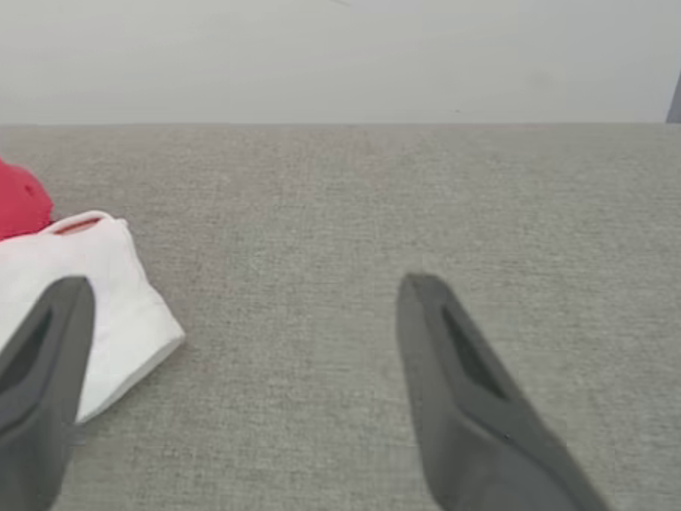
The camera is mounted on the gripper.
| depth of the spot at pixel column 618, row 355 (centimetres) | 25 |
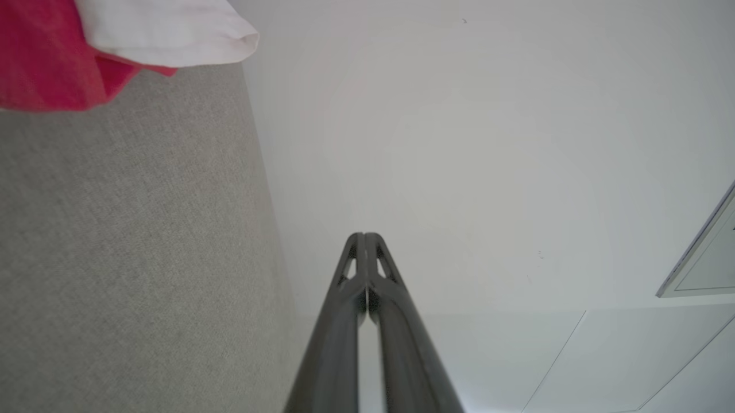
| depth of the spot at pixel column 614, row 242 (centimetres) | 61 |
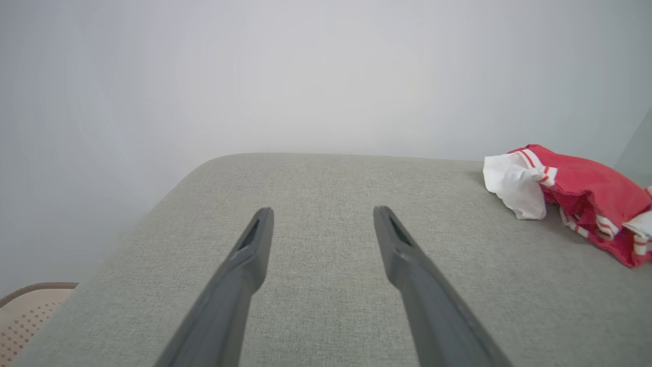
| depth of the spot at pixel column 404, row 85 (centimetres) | 55 |
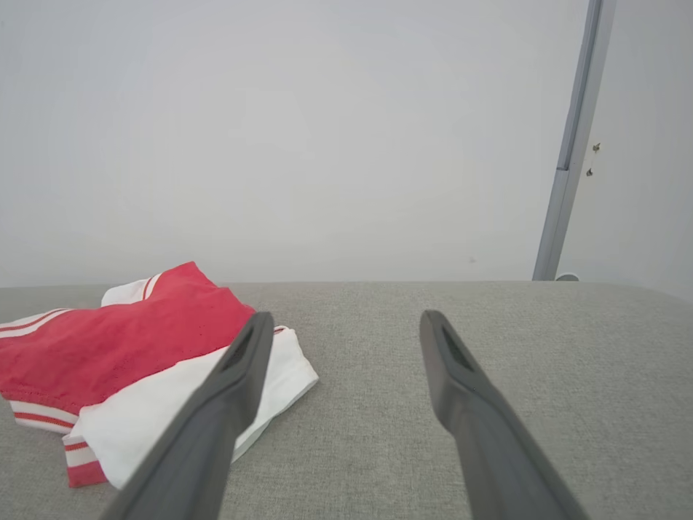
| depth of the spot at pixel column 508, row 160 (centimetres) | 52 |
